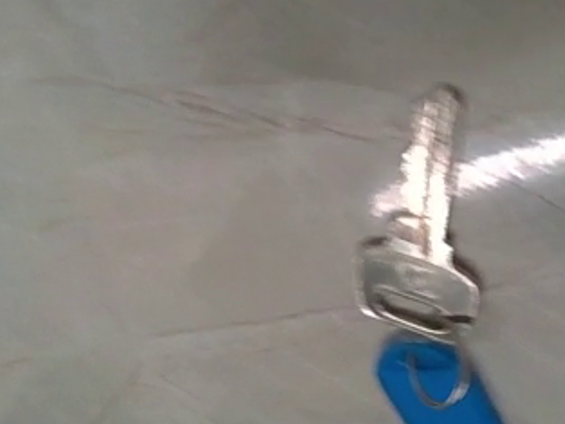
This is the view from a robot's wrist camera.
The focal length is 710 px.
Q1. I'd like the distance from the camera to the surface at (329, 352). (Unit: meters)
A1. Around 0.159 metres

Q2. I'd like the distance from the camera to the surface at (286, 69). (Unit: meters)
A2. Around 0.122 metres

Q3. I'd like the distance from the camera to the surface at (517, 293). (Unit: meters)
A3. Around 0.124 metres

Q4. I'd like the distance from the camera to the surface at (316, 421). (Unit: meters)
A4. Around 0.177 metres

Q5. I'd like the distance from the camera to the surface at (405, 293). (Unit: meters)
A5. Around 0.136 metres

